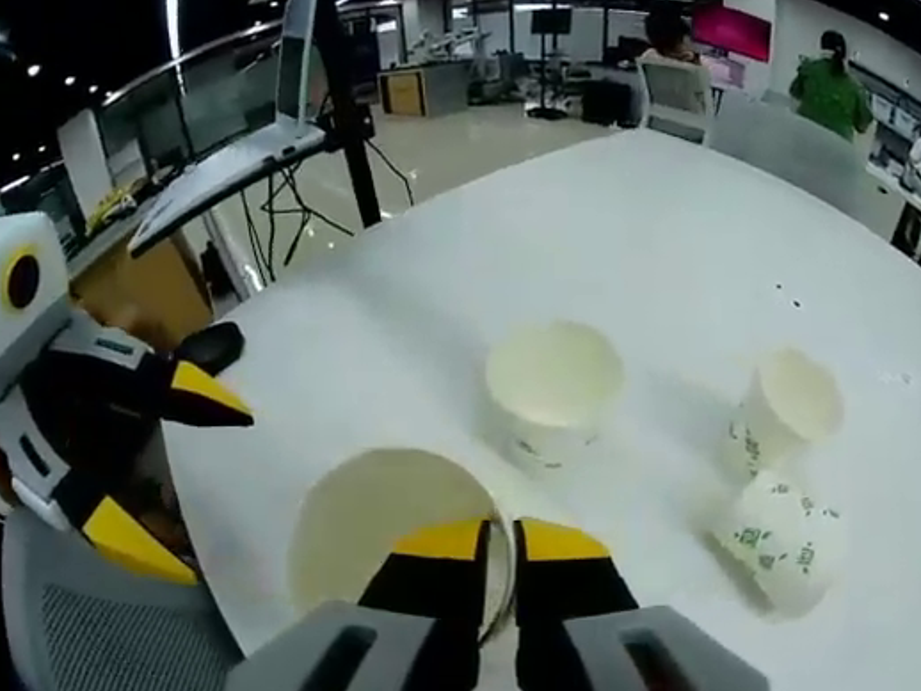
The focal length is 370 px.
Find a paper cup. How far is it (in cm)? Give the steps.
Location: (553, 377)
Opposite edges: (495, 407), (624, 378)
Size in pixels = √((624 - 495)² + (407 - 378)²) = 132 px
Real size ≈ 6.8 cm
Distance from the camera = focal length × real size / size in pixels = 370 × 6.8 / 132 = 19.1 cm
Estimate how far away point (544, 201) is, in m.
0.521
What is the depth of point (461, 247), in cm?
43.3
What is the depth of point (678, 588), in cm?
16.7
